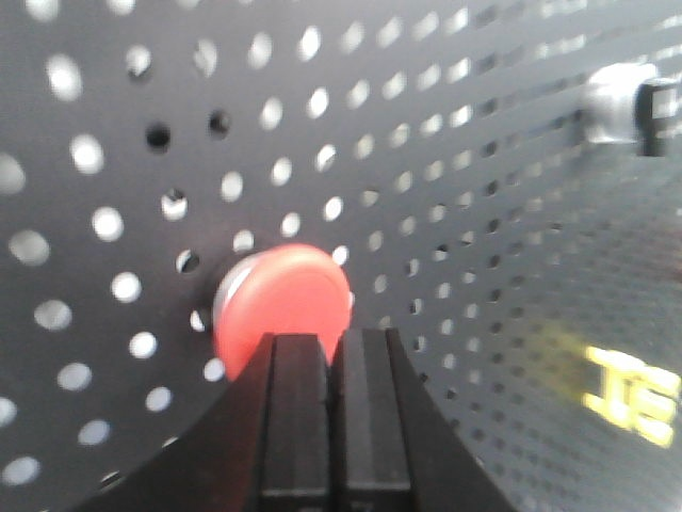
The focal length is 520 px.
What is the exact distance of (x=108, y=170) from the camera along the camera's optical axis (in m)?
0.126

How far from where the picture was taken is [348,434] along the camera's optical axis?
0.078 meters

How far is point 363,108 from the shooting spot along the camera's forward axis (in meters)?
0.166

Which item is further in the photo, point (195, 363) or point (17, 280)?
point (195, 363)

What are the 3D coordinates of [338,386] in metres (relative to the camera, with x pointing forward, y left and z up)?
(0.093, -0.002, -0.027)

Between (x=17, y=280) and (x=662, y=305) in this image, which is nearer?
(x=17, y=280)

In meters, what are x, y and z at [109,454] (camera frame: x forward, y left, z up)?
(0.142, 0.059, -0.059)

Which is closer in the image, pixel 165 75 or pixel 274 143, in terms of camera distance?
pixel 165 75

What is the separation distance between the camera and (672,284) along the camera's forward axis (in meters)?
0.370

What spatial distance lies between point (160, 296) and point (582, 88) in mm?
208

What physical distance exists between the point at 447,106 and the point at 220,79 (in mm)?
89

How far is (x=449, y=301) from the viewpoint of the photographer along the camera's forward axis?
21.7cm

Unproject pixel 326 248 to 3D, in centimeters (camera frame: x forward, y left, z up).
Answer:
(16.9, 0.1, -0.5)

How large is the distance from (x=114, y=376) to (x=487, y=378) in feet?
0.570

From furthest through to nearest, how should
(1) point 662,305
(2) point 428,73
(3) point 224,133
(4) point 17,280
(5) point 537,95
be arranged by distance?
(1) point 662,305
(5) point 537,95
(2) point 428,73
(3) point 224,133
(4) point 17,280

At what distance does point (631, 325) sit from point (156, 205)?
324mm

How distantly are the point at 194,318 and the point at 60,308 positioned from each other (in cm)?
3.5

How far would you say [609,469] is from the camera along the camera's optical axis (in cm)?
36.4

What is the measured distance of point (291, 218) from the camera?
0.524ft

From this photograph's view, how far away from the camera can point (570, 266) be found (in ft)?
0.905

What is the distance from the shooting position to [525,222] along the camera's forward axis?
0.240 metres

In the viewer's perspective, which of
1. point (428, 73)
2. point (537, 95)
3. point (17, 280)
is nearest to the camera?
point (17, 280)

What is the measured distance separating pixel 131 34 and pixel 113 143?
2.5cm
